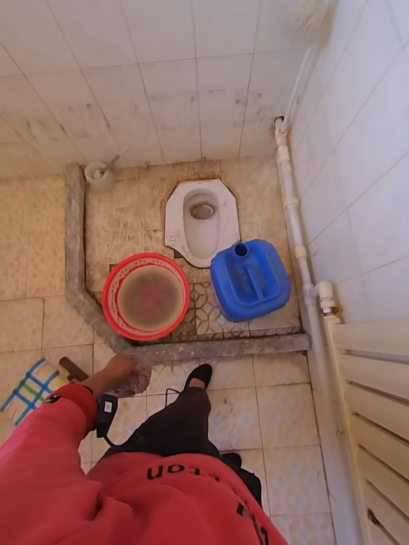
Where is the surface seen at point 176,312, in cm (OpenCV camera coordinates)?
(-13.1, 18.7, 124.2)

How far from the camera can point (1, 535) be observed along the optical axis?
16.3 centimetres

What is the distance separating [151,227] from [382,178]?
100.5 cm

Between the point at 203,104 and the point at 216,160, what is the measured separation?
0.35 metres

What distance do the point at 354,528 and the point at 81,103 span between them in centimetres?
174.4

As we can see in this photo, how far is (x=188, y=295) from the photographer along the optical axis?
3.854 ft

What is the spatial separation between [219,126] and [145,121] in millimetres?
329

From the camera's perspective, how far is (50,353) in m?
1.22

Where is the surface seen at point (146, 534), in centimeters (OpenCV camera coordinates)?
(-4.8, 21.8, 22.0)

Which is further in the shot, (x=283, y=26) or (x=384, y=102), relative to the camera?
(x=283, y=26)

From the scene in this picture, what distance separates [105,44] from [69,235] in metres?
0.76

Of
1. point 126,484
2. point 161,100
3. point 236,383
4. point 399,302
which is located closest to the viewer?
point 126,484

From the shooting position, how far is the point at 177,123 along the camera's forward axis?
1.17m

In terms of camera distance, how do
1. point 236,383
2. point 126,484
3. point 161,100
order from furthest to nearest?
1. point 236,383
2. point 161,100
3. point 126,484

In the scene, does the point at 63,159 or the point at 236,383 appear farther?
the point at 63,159

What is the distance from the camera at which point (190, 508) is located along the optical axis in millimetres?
253

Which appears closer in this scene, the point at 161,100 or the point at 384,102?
the point at 384,102

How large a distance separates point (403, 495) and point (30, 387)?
1.21m

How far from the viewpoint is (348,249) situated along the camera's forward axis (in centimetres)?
76.7

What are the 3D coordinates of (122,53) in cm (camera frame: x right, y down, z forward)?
(-27.0, -71.9, 86.9)

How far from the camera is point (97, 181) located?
4.420 ft

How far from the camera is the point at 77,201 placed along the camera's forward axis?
1.31 meters

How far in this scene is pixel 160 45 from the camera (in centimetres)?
84.6
